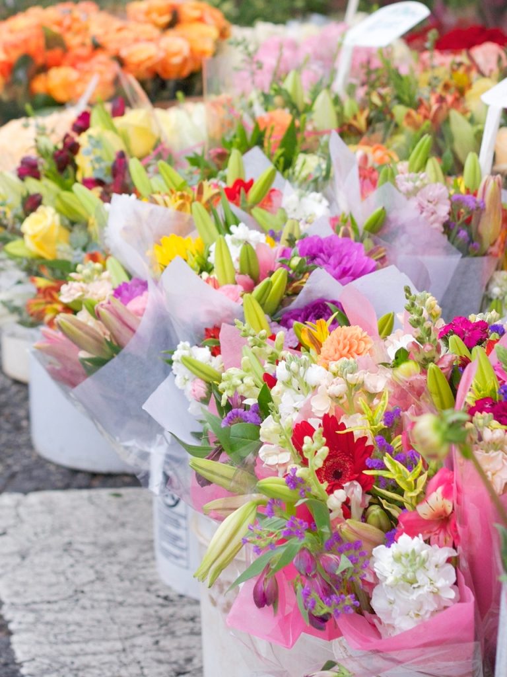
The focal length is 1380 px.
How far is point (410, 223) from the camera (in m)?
1.678
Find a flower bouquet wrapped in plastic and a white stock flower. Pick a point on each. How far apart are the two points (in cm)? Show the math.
Flower bouquet wrapped in plastic: at (334, 486), depth ≈ 127.6 cm
White stock flower: at (412, 584), depth ≈ 120.7 cm
Difference in the image plane ≈ 10.0 cm
Depth difference = 127.6 − 120.7 = 6.9 cm
Distance = √(difference in the image plane² + depth difference²) = √(10.0² + 6.9²) = 12.1 cm
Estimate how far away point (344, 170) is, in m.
1.751
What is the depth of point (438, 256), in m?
1.654
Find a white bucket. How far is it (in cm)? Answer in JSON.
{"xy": [67, 430], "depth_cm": 259.7}
